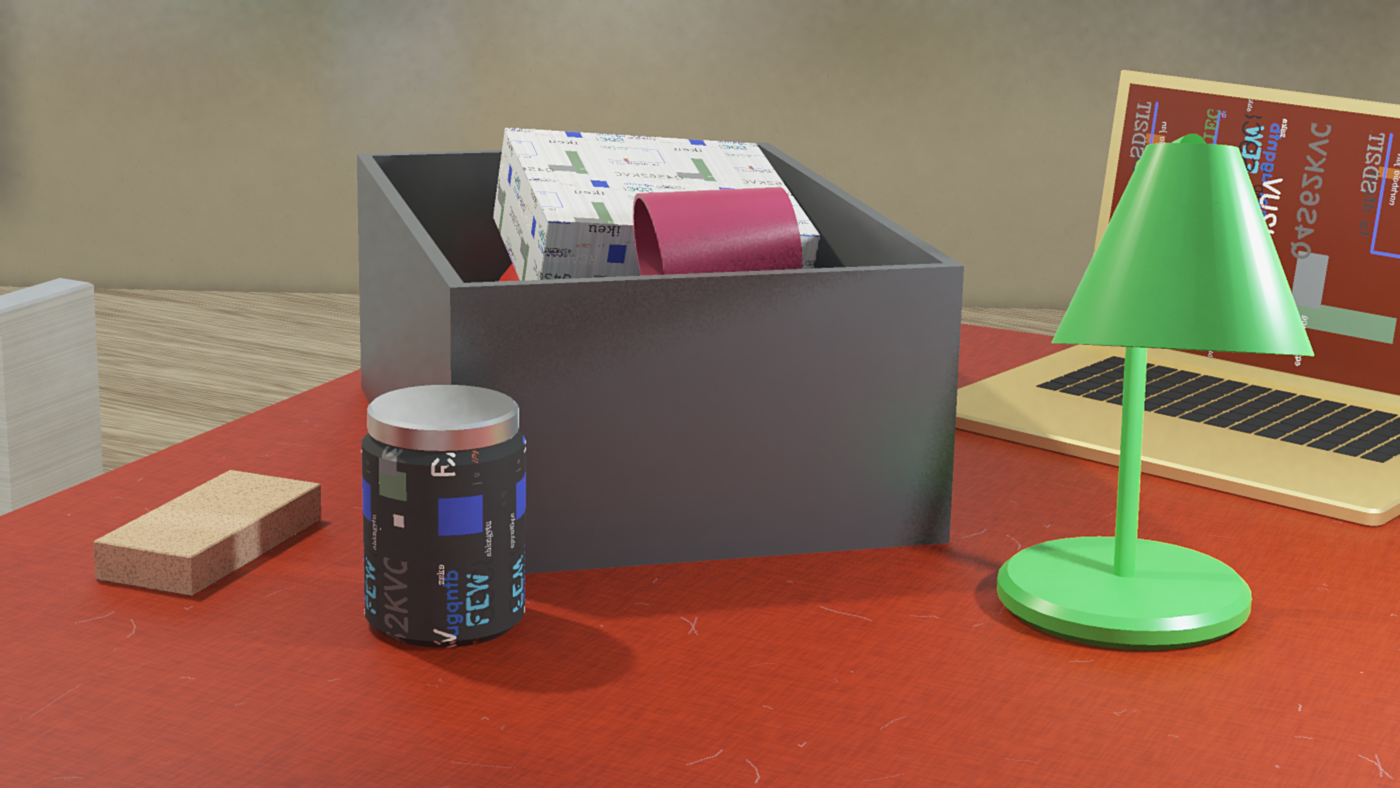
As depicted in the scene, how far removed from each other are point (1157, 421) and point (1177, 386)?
91mm

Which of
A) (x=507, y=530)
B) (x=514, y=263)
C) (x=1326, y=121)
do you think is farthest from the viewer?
(x=1326, y=121)

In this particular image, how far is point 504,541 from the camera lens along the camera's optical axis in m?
1.28

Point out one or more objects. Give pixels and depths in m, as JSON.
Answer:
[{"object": "laptop", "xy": [1251, 402], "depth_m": 1.714}, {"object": "jar", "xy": [443, 515], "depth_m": 1.255}]

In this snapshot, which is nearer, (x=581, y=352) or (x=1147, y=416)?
(x=581, y=352)

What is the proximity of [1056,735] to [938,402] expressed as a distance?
11.43 inches

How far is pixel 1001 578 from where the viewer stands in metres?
1.36

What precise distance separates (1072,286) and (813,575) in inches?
153.26

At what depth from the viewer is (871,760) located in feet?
3.80

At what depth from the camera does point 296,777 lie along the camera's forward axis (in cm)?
112.6

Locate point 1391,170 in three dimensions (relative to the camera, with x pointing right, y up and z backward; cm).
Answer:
(48.5, 15.7, -170.7)

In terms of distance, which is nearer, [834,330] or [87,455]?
[834,330]

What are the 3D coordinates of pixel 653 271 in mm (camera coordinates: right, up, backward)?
(-29, 76, -1508)

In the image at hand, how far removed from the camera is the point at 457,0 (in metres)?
5.04

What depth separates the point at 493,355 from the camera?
1.35m

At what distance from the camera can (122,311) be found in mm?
5035

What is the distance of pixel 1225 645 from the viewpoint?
4.290 feet

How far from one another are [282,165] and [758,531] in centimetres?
387.3
